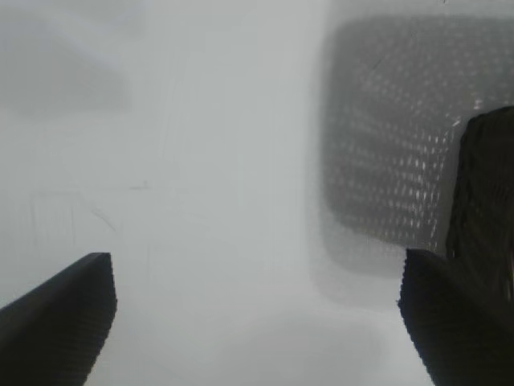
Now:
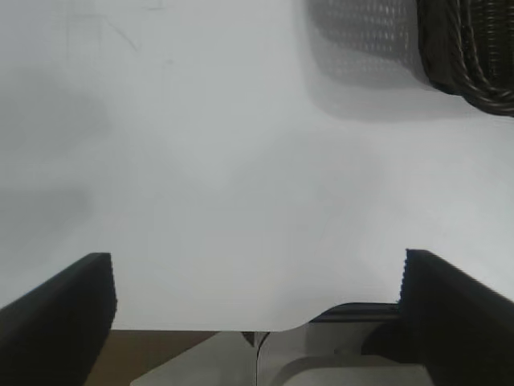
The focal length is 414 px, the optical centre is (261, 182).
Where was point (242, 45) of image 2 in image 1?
[243, 229]
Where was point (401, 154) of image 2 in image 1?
[403, 343]
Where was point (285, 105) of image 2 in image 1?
[285, 294]
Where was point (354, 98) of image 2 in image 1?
[363, 287]
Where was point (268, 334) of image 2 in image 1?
out of view
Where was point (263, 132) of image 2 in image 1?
[257, 320]
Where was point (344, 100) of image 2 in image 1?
[351, 289]
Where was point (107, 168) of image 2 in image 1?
hidden
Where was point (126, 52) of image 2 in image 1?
[106, 236]
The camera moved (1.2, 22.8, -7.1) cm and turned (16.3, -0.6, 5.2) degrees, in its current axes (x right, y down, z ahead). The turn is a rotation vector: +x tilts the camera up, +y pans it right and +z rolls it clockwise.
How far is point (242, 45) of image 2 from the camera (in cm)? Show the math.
In image 1: (243, 229)
Lens distortion: small
With the camera's turn undone = (243, 229) rotated by (-16.3, 0.6, -5.2) degrees = (256, 357)
Parallax in y = 357 - 45 = 312 px
Pixels from centre = 357 - 182 = 175 px
Depth = (focal length · move down - pixels from centre · move ahead) / parallax = (414 · 22.8 - 175 · (-7.1)) / 312 = (9439.2 - (-1242.5)) / 312 = 10681.7 / 312 = 34.2 cm
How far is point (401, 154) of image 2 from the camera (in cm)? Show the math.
In image 1: (403, 343)
Lens distortion: small
With the camera's turn undone = (403, 343) rotated by (-16.3, 0.6, -5.2) degrees = (455, 484)
Parallax in y = 484 - 154 = 330 px
Pixels from centre = 484 - 182 = 302 px
Depth = (focal length · move down - pixels from centre · move ahead) / parallax = (414 · 22.8 - 302 · (-7.1)) / 330 = (9439.2 - (-2144.2)) / 330 = 11583.4 / 330 = 35.1 cm
